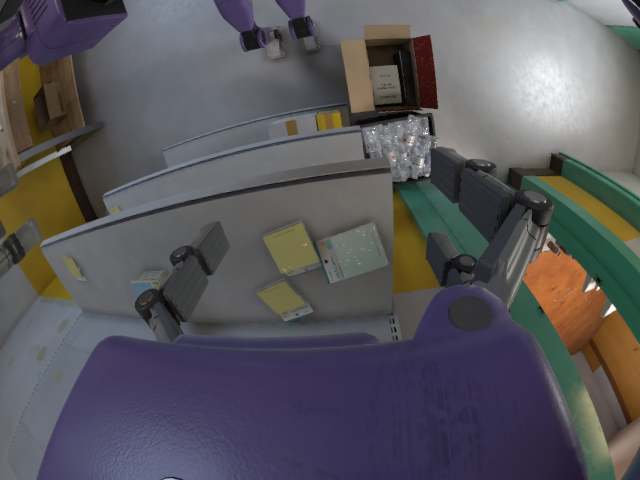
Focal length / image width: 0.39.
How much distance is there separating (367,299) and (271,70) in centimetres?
135.8

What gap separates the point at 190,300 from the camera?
0.110m

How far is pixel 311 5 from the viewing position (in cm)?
96.0

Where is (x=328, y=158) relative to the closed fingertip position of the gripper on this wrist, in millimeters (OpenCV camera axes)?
(26, -251, 625)

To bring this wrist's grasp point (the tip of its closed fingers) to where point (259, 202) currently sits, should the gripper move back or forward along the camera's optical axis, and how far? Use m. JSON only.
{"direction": "forward", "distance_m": 0.254}

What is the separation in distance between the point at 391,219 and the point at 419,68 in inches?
41.78

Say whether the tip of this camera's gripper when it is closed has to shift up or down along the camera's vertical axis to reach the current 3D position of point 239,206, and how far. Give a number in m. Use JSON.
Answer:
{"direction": "up", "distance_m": 0.045}

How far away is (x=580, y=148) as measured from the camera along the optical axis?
1190mm

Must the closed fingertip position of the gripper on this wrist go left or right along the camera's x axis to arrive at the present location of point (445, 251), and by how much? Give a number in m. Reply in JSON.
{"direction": "right", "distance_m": 0.069}

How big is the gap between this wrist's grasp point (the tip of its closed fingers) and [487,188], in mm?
94

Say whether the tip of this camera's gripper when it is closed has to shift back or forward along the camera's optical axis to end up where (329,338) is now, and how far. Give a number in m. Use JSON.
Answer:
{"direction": "back", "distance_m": 0.105}

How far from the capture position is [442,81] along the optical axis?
116.1cm

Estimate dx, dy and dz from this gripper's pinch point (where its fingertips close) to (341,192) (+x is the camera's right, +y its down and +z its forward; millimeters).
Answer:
(32, -63, 239)

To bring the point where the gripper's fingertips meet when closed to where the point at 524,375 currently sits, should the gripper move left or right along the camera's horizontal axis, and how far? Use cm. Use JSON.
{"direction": "right", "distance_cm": 2.4}

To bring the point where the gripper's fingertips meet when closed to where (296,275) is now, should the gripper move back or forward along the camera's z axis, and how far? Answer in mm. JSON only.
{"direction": "forward", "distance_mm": 337}

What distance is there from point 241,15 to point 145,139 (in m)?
1.319

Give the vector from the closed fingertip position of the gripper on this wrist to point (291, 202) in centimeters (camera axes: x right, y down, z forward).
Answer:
(-4.8, -4.9, 25.2)

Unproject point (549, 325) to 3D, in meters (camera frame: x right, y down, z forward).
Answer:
(0.646, 0.241, 0.458)

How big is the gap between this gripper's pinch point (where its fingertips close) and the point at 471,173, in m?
0.087

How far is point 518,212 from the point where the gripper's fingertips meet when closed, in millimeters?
107
